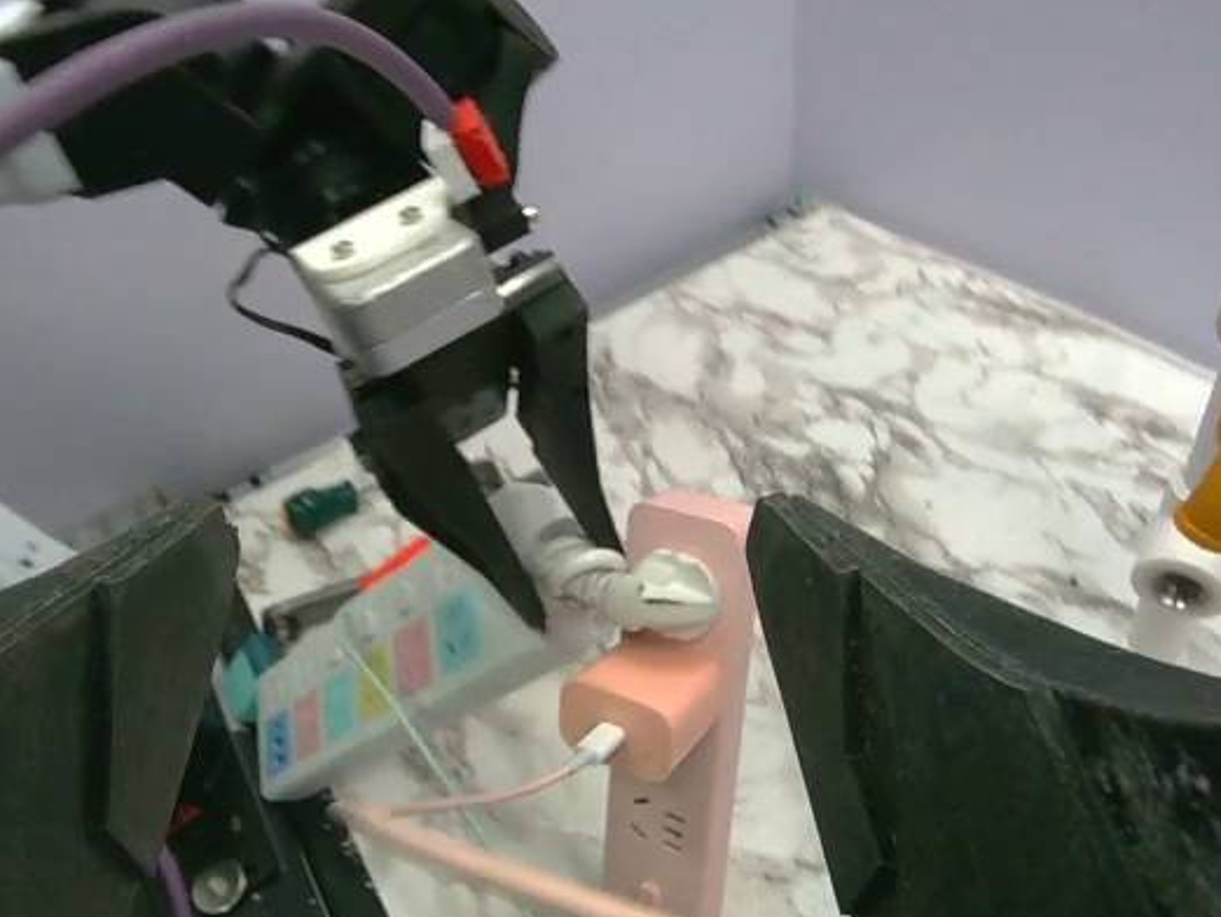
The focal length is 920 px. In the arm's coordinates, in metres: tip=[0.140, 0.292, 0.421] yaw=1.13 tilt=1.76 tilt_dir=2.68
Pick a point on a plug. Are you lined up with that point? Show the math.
Plug: pixel (667, 583)
Going straight down, the gripper lands: below the image
Gap right in the image ~ 0.031 m
Gap up in the image ~ 0.098 m
Image right, in the arm's axes = (cos(yaw), sin(yaw)) = (cos(1.13), sin(1.13)) = (0.427, 0.904)
Image up, in the arm's axes = (-sin(yaw), cos(yaw)) = (-0.904, 0.427)
Move = gap right * image right + gap up * image up = 0.031 * (0.427, 0.904) + 0.098 * (-0.904, 0.427) = (-0.075, 0.070) m
Goal = tip + move = (0.140, 0.292) + (-0.075, 0.070) = (0.065, 0.362) m
Length of the move = sqrt((-0.075)**2 + 0.070**2) = 0.103 m
Lined up (within 0.02 m)? 0.103 >= 0.02, so no
